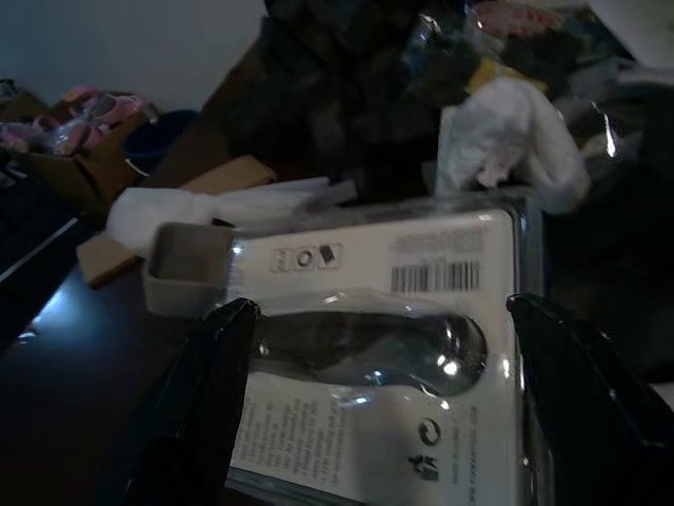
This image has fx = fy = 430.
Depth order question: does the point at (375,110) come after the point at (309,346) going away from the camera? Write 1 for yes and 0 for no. 1
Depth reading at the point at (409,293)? Maybe 154 mm.
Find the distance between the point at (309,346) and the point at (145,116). They're about 1347 mm apart.
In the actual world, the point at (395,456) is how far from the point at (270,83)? 275 mm
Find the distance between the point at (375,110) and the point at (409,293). Somewhere around 162 mm.
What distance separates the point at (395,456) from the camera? Approximately 130 mm.
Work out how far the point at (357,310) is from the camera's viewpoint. The point at (357,310) sits about 160 mm away.
